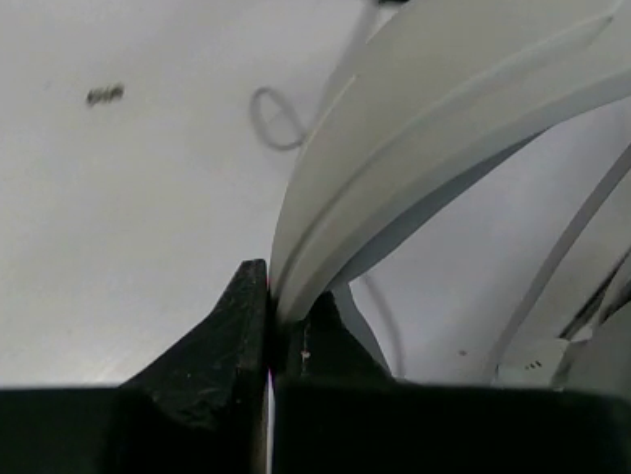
Of the point at (x=46, y=327) and the headband at (x=508, y=62), the one with the larger depth is the point at (x=46, y=327).
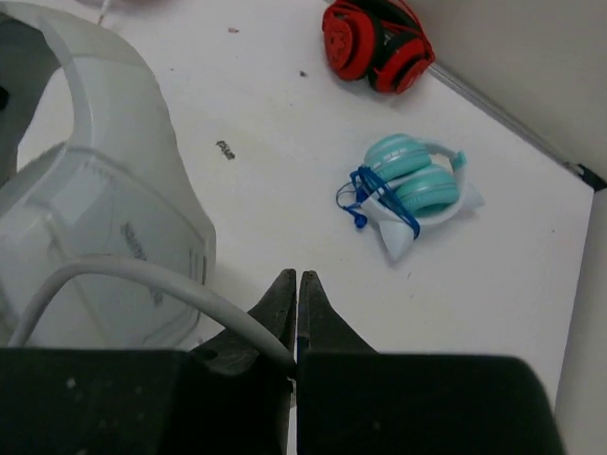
Of the point at (x=502, y=152) and the headphones at (x=108, y=197), the one with the larger depth is the point at (x=502, y=152).
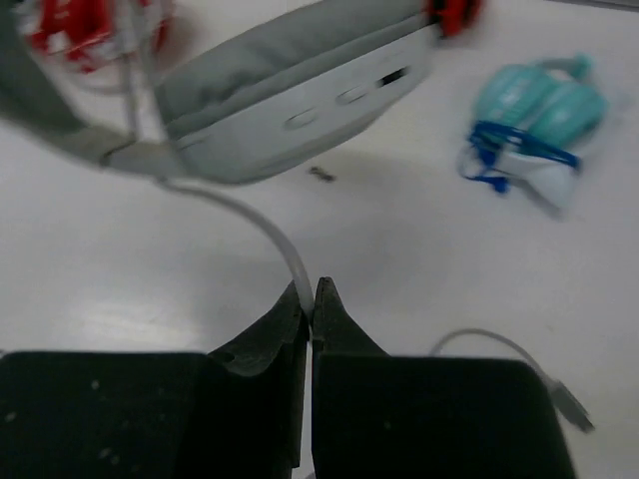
Of the earcup at (x=290, y=85) and the point at (x=235, y=233), the one with the larger depth is the point at (x=235, y=233).
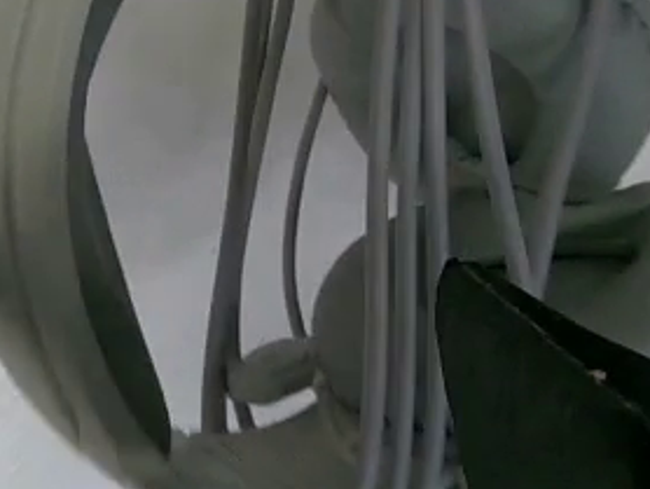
Of the headband at (x=36, y=22) and the point at (x=578, y=457), the one with the larger depth is the headband at (x=36, y=22).
